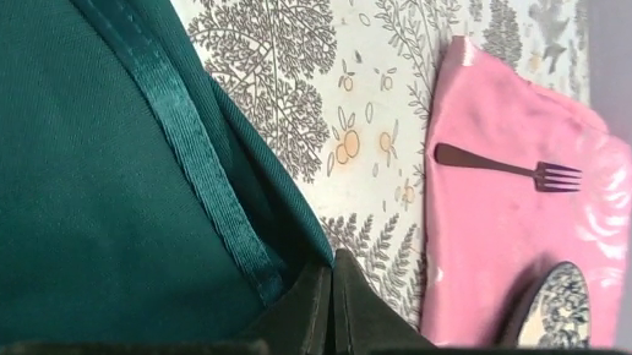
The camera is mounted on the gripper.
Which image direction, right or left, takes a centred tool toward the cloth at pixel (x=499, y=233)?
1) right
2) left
1
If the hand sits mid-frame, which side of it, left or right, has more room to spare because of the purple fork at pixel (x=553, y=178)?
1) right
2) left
2
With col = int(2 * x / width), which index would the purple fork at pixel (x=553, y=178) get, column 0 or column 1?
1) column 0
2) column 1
2
